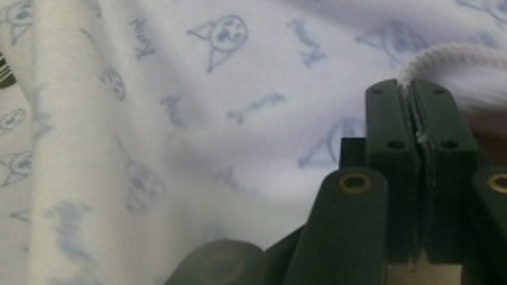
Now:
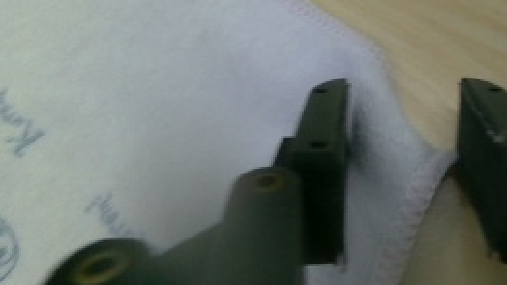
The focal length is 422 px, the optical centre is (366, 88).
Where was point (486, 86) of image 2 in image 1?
on the gripper
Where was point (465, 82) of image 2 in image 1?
on the gripper
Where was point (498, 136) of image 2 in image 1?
on the gripper
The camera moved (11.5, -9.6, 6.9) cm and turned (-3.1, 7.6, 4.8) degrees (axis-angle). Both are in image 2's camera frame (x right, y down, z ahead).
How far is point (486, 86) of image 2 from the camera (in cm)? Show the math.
In image 1: it moves with the camera, so can't triangulate
Estimated depth ≈ 9.0 cm
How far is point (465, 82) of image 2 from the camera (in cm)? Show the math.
In image 1: it moves with the camera, so can't triangulate
Estimated depth ≈ 9.3 cm
